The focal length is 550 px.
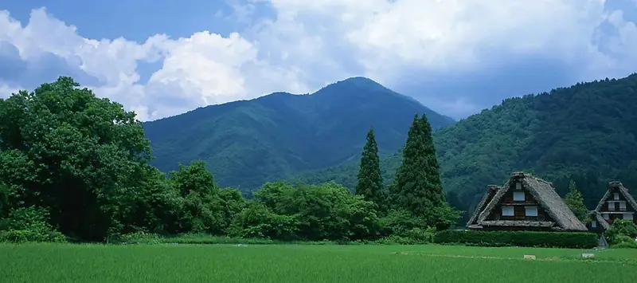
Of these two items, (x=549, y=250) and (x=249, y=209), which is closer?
(x=549, y=250)

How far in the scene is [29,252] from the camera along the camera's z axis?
1808 cm

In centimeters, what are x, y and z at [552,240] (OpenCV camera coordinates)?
(1616, 681, 3784)

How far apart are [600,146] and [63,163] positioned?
75696 millimetres

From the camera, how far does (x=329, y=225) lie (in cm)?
4166

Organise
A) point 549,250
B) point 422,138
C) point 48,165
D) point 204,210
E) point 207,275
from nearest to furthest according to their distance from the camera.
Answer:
point 207,275, point 48,165, point 549,250, point 204,210, point 422,138

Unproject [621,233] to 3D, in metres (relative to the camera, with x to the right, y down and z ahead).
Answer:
(23.18, 7.07, 42.00)

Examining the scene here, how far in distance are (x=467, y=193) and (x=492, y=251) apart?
46447mm

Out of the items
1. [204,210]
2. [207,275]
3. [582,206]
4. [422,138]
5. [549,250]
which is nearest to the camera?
[207,275]

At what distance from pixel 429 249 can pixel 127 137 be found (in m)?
18.5

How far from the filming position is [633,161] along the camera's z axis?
78812 millimetres

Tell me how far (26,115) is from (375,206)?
27.8 meters

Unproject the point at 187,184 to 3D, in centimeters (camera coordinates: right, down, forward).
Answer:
(-997, 327, 4178)

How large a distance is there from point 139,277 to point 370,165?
35868 millimetres

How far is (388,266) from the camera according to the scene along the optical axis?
725 inches

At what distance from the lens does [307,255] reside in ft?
74.7

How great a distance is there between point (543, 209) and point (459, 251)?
1509 cm

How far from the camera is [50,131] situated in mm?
26891

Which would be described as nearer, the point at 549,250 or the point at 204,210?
the point at 549,250

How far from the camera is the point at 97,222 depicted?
102 ft

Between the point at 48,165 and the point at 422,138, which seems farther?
the point at 422,138

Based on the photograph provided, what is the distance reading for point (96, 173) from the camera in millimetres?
26750

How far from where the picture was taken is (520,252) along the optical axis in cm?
3014
